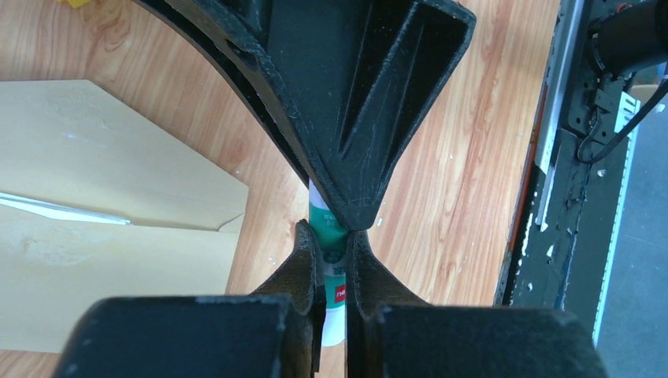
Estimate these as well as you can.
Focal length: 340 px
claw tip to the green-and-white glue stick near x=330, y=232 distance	0.023 m.
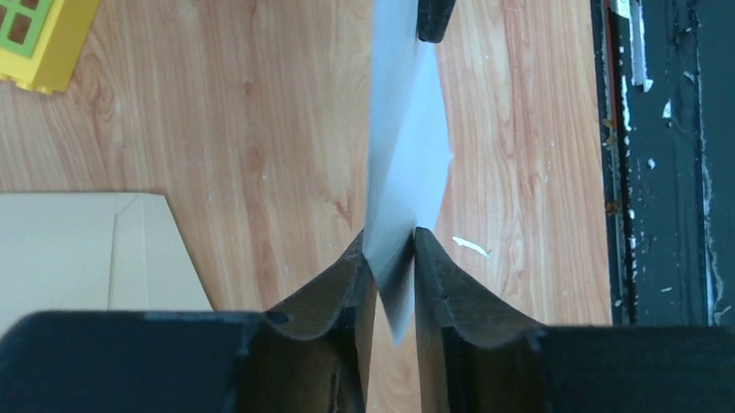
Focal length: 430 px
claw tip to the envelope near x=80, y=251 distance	0.269 m.
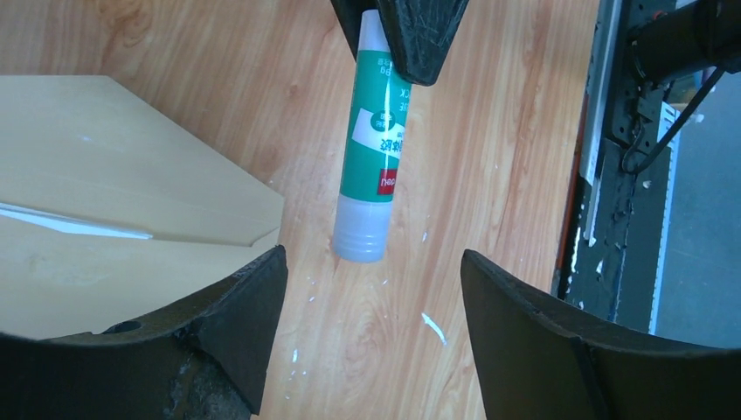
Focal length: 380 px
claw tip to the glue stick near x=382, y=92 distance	0.064 m.
